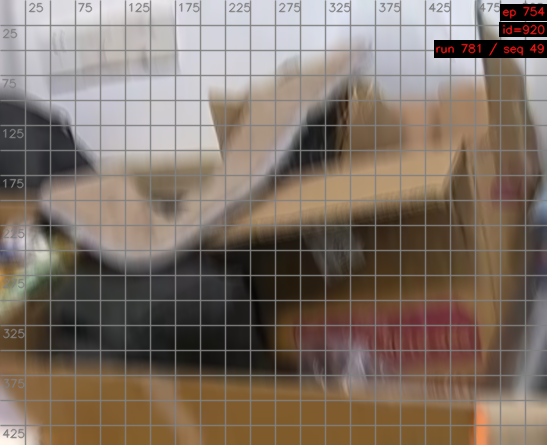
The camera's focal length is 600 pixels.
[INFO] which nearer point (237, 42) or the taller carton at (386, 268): The taller carton at (386, 268)
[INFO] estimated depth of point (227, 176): 49 cm
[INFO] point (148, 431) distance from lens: 35 cm
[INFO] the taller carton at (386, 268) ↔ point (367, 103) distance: 28 cm
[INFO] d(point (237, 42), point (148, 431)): 61 cm
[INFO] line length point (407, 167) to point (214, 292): 15 cm
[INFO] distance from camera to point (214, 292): 37 cm
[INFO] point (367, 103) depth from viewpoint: 67 cm
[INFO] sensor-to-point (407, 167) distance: 40 cm
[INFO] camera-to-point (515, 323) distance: 39 cm
